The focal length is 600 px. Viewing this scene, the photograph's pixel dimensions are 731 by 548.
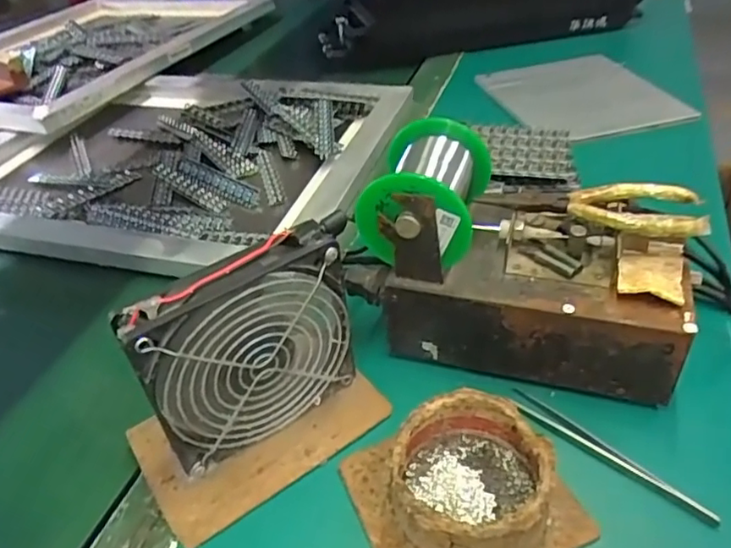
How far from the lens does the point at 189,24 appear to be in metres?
1.08

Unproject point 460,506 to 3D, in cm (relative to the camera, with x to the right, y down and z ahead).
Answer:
(5.0, 12.3, 31.6)

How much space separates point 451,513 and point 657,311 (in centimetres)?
16.1

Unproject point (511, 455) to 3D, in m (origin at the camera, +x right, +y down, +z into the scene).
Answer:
(0.085, 0.105, 0.346)

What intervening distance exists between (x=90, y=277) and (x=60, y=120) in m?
0.28

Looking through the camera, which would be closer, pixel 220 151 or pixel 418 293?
pixel 418 293

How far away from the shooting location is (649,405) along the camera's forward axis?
1.219ft

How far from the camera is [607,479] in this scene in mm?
335

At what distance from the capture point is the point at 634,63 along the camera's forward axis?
0.97 meters

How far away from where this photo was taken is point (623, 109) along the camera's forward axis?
65.8 centimetres

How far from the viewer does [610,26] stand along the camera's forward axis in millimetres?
884

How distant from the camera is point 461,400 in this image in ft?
1.10

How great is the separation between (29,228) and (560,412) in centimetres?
48.6

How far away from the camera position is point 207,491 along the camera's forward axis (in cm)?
34.6

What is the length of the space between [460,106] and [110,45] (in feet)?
1.78

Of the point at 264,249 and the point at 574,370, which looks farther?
the point at 574,370

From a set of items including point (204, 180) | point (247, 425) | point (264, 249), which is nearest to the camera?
point (264, 249)

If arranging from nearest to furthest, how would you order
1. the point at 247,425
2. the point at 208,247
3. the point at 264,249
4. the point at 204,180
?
the point at 264,249, the point at 247,425, the point at 208,247, the point at 204,180

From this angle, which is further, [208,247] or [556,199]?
[208,247]

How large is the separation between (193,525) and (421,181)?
228 mm

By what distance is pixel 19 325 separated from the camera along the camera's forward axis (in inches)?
19.57

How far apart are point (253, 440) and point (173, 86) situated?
0.58m

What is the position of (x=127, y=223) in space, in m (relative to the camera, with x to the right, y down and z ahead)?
(-0.221, -0.047, 0.554)
